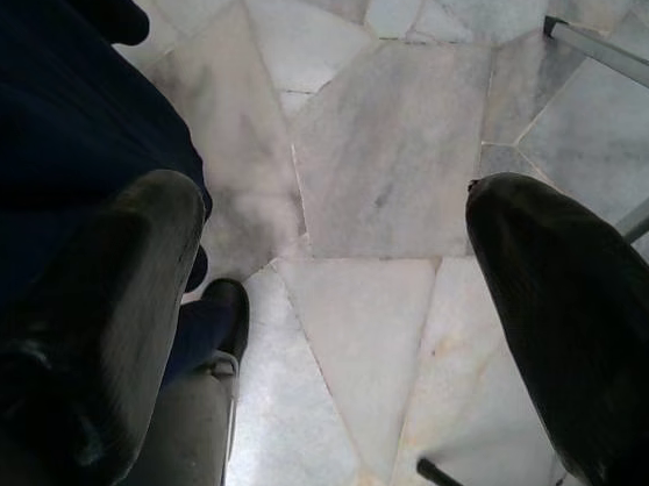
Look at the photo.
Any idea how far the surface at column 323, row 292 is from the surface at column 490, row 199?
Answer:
55.4 cm.
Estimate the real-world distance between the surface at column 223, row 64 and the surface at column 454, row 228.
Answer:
38.3 cm.
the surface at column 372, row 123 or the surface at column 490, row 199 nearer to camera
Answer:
The surface at column 490, row 199.
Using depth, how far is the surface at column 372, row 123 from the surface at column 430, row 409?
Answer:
40.2 cm.
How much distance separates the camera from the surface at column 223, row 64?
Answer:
62.8 cm.
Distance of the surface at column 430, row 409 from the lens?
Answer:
65.4 cm.
